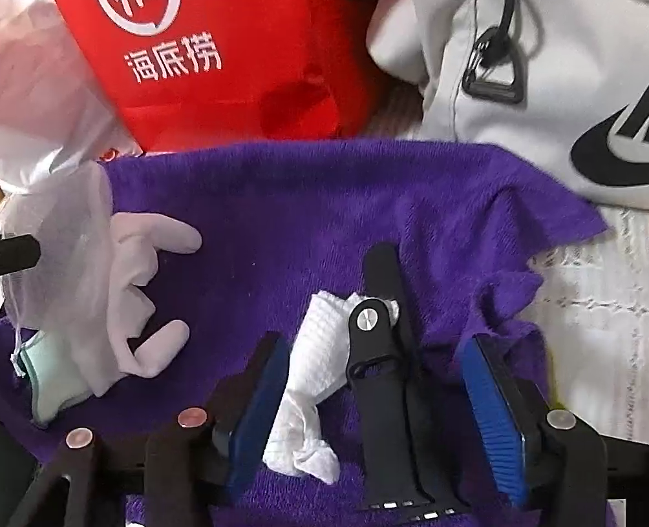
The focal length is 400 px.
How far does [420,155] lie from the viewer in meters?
0.202

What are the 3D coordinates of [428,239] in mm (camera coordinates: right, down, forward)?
(52, -12, 196)

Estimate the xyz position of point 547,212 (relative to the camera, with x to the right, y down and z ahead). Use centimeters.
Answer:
(10.5, -2.3, 16.7)

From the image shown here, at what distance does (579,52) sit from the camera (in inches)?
5.20

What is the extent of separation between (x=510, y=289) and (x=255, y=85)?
7.54 inches

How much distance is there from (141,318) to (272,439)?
0.331 ft

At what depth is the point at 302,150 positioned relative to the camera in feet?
0.738

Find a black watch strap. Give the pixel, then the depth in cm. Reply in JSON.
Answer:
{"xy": [387, 382], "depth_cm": 15.9}

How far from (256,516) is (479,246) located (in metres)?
0.157

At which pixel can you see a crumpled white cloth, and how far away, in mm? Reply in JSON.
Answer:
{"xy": [303, 382], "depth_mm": 165}

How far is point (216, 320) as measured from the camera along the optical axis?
0.696 feet

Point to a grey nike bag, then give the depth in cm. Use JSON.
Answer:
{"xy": [627, 26], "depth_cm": 11.1}

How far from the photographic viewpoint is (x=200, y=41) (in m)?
0.214

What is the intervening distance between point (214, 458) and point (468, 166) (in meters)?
0.175

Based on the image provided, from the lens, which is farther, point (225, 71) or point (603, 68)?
point (225, 71)

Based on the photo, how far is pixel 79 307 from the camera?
18.6cm

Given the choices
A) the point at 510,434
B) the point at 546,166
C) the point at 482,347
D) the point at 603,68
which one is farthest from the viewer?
the point at 546,166

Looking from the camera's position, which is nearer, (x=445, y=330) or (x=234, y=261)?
(x=445, y=330)

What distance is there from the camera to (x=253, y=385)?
0.091 m

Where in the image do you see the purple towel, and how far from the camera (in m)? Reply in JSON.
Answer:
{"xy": [303, 214], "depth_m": 0.235}

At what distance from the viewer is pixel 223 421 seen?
0.079 m
